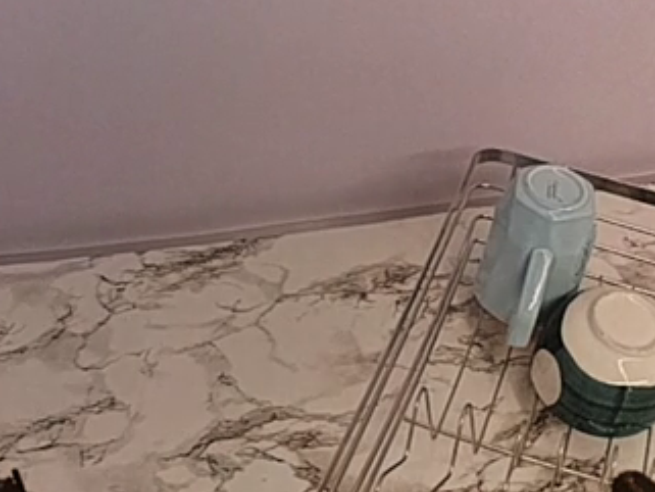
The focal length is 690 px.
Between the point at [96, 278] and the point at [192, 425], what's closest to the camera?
The point at [192, 425]
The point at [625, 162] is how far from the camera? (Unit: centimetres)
69.9 cm
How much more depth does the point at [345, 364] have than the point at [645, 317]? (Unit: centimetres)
8.4 cm
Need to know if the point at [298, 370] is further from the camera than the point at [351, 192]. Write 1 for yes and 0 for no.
0
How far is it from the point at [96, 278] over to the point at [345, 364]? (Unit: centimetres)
23.2 cm
